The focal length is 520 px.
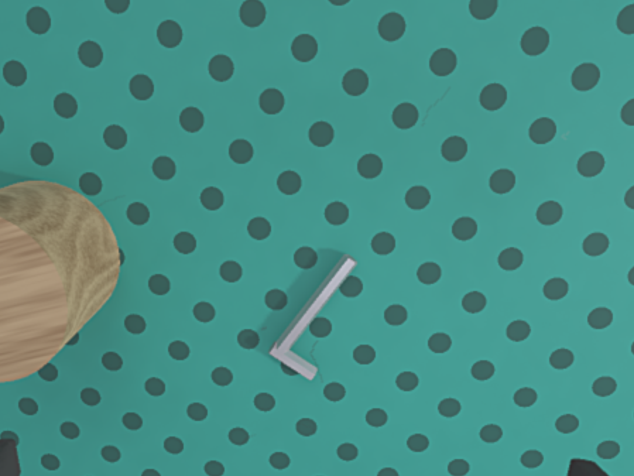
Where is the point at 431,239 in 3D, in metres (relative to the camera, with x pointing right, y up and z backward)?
(0.040, -0.001, -0.188)

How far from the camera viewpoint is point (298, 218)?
186 mm

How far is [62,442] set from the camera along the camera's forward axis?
215mm

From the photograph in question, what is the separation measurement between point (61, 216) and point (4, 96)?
0.169ft

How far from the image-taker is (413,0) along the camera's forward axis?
0.543 feet

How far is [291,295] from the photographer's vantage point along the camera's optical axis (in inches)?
7.66

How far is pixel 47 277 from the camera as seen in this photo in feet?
0.481

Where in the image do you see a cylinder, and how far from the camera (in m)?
[2,278], 0.147 m

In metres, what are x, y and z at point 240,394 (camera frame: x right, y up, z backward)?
(-0.031, -0.063, -0.207)

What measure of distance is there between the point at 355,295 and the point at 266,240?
0.039 meters

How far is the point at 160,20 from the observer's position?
0.166m

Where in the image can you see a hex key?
(308,317)

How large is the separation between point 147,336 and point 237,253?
0.169 ft

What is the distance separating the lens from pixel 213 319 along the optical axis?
198mm

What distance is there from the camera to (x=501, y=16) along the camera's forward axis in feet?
0.548
